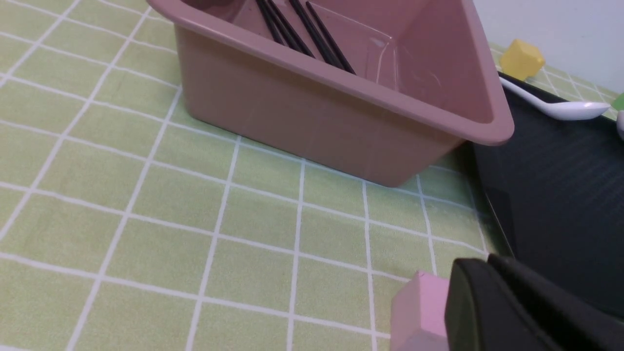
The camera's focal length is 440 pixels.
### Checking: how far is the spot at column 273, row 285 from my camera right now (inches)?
around 9.4 inches

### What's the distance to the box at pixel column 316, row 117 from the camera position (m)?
around 0.272 metres

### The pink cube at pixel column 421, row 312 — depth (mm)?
around 220 millimetres

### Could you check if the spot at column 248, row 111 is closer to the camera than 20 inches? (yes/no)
yes

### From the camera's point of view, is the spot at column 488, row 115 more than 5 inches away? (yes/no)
yes

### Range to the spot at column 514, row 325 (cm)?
around 8.8 centimetres

